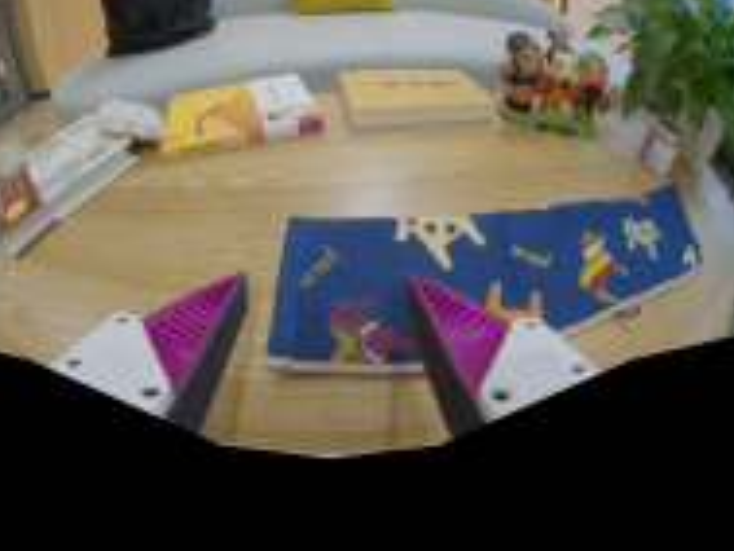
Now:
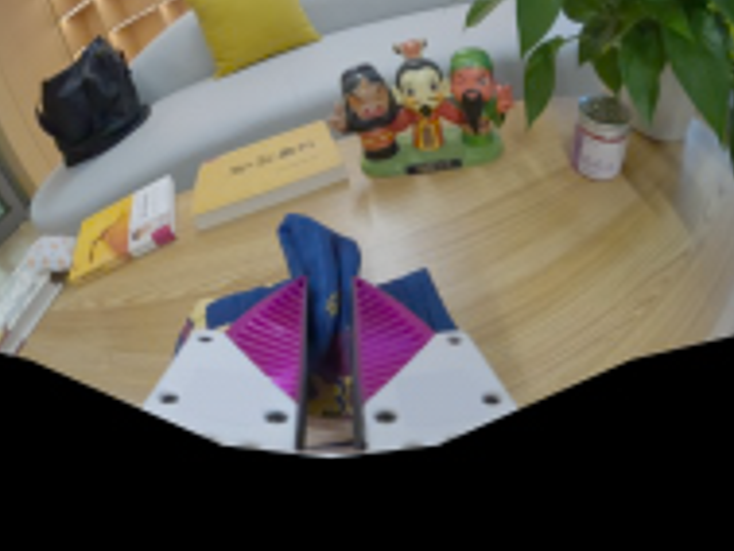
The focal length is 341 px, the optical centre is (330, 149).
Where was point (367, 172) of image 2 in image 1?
[504, 117]
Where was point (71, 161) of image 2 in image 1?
[116, 51]
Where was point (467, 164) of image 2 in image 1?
[578, 135]
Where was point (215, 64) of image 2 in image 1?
[293, 1]
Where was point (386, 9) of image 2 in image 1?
[461, 5]
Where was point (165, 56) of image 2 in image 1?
out of view
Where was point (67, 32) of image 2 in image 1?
out of view
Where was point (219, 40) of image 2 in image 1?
out of view
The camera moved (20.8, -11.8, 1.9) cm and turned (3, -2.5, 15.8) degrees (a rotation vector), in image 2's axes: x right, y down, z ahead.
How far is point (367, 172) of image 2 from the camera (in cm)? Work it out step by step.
Match in image 1: (504, 117)
Lens distortion: too large to triangulate
Estimated depth ≈ 40.7 cm
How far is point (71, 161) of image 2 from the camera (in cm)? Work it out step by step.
Match in image 1: (116, 51)
Lens distortion: too large to triangulate
Estimated depth ≈ 91.5 cm
